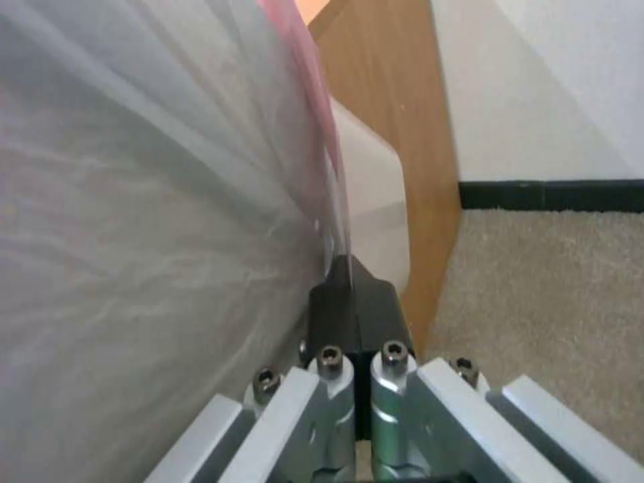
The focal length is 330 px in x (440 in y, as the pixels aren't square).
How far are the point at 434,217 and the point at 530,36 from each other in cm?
26.2

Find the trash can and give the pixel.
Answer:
[371,202]

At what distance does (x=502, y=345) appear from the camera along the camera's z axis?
0.535 m

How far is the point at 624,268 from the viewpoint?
0.515 metres

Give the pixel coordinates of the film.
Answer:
(168, 202)

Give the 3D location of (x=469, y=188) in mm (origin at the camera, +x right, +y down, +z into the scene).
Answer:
(322, -90, 711)

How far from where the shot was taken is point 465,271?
643 millimetres

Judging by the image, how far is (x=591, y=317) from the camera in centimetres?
49.8

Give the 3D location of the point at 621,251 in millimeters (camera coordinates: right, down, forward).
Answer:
(495, 11, 532)

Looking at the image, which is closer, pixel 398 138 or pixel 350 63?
pixel 350 63

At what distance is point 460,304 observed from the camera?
0.607m

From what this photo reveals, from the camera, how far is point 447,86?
623mm

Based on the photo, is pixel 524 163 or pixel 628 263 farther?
pixel 524 163

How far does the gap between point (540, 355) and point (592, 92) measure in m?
0.328

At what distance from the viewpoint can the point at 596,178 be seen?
59.0 centimetres

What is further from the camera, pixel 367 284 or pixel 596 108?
pixel 596 108

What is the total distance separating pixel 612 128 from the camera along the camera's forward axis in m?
0.534

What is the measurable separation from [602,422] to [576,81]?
1.270ft

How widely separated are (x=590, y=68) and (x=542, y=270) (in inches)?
9.93
